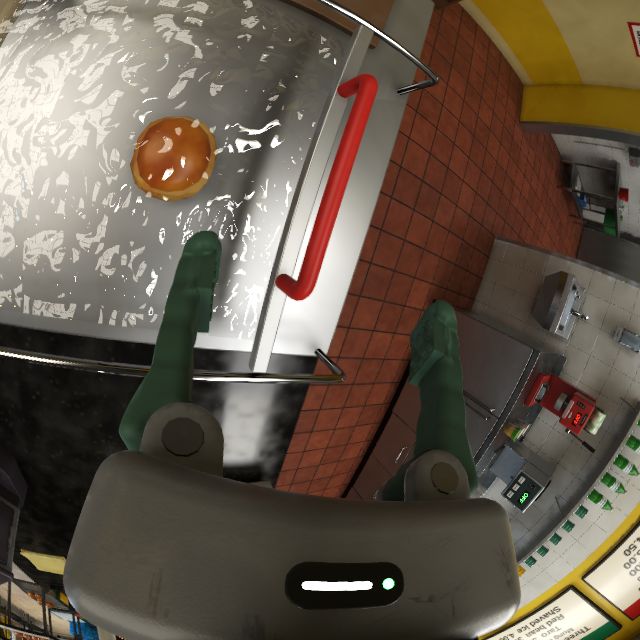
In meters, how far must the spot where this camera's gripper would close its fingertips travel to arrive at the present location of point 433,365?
0.061

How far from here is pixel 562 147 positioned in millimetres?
2228

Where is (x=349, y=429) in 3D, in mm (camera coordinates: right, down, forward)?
(228, 846, 2086)

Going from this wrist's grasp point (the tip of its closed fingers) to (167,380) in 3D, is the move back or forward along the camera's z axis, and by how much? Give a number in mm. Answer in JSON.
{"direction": "back", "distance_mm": 72}

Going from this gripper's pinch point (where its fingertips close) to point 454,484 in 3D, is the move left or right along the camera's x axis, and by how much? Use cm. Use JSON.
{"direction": "right", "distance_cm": 3.3}

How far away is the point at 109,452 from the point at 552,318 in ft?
6.949

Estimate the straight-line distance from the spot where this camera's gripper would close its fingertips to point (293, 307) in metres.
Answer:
0.210

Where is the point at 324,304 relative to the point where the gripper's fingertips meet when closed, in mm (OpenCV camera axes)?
(3, -5, 227)

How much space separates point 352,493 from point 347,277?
8.386ft

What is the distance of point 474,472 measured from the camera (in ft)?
0.220

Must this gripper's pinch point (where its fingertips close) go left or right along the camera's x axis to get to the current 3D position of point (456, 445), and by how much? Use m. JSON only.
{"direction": "right", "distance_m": 0.039}

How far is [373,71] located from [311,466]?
233.9 cm

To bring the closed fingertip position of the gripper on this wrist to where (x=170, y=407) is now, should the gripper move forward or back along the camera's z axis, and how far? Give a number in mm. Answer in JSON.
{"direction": "back", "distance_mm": 79}

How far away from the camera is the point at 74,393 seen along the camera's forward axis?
29.0 cm

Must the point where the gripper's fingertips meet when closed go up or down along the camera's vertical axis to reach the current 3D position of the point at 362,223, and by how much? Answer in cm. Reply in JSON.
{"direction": "up", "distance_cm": 10.7}

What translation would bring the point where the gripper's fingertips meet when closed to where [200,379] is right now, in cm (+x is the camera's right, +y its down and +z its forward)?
(-11.0, 6.8, 10.3)

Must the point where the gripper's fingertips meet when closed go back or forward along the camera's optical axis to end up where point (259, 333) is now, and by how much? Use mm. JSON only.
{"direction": "forward", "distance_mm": 114}

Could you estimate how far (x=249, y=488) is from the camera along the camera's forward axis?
0.132 feet

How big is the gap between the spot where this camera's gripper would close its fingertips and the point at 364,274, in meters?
1.494

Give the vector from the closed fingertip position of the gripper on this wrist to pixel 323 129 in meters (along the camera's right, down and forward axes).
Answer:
(0.001, -0.143, 0.065)
